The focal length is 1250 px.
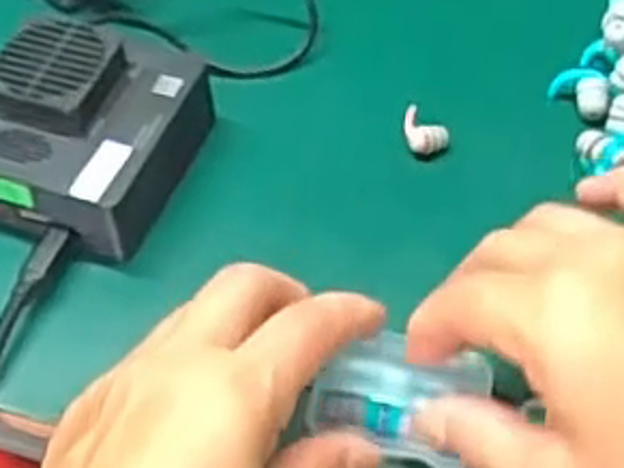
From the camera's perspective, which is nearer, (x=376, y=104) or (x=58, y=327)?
(x=58, y=327)

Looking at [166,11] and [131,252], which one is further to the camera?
[166,11]

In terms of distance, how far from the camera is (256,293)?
381mm

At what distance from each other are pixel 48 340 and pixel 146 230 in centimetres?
5.4

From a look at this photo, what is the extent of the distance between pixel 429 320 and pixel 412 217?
0.141m

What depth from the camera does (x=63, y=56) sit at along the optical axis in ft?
1.497

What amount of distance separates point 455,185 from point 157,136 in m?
0.128

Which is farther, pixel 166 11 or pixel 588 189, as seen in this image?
pixel 166 11

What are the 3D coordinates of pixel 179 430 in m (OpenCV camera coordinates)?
(-0.035, 0.052, 0.340)

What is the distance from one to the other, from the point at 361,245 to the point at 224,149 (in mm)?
66

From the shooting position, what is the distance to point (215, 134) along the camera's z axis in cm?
49.8

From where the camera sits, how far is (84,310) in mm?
454

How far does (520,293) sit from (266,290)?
0.089m

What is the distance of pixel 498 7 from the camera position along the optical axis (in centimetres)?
54.3

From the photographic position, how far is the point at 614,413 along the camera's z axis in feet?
1.023

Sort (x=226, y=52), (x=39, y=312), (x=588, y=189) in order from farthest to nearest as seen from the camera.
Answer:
(x=226, y=52) > (x=39, y=312) > (x=588, y=189)

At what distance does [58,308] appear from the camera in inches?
17.70

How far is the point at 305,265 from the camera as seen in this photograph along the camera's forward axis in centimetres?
48.9

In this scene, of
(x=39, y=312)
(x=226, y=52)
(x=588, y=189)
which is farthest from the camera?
(x=226, y=52)

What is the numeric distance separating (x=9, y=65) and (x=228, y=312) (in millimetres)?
142

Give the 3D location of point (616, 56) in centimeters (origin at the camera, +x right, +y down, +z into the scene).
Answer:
(12.2, -7.1, 49.6)

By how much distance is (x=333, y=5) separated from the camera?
0.546m

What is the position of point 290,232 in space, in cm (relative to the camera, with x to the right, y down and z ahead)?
(-0.8, -0.1, 49.2)
